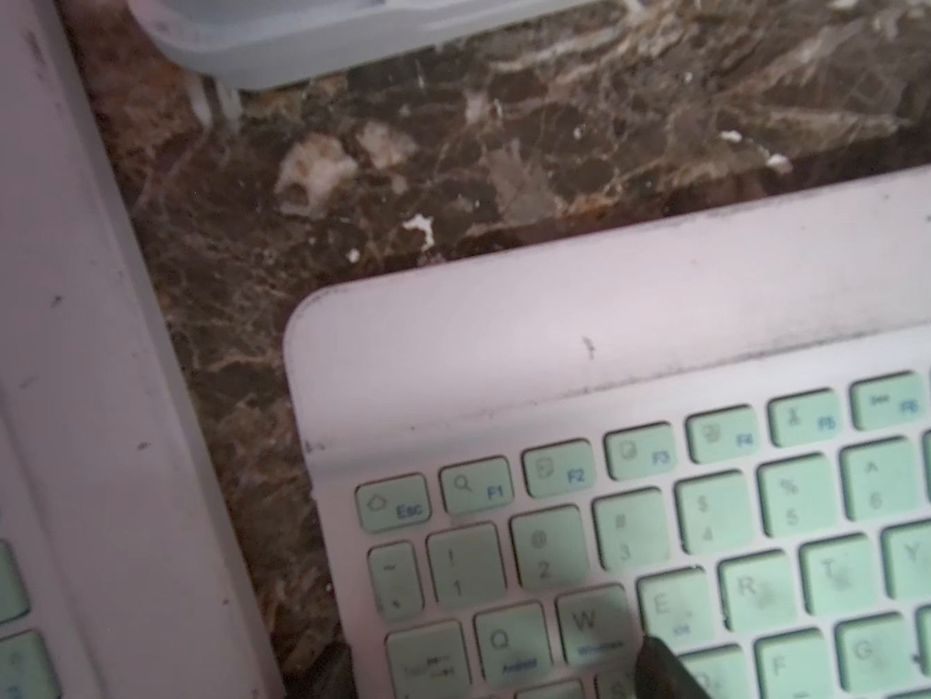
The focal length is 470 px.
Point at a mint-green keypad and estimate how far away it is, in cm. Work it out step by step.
Pixel: (800, 501)
Edges: (791, 459), (805, 533)
Size in pixels = √((805 − 791)² + (533 − 459)²) = 75 px
Physical size ≈ 1.3 cm
Distance = focal length × physical size / size in pixels = 470 × 1.3 / 75 = 8.1 cm
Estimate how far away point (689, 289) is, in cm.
8.7
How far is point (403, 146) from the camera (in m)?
0.092
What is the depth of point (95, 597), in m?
0.085
